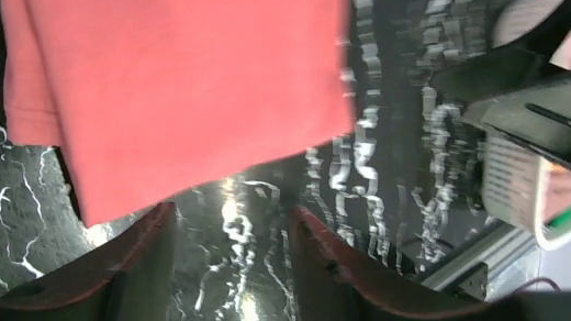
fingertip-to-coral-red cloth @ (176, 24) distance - 174 mm
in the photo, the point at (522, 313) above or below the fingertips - below
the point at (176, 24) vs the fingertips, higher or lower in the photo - higher
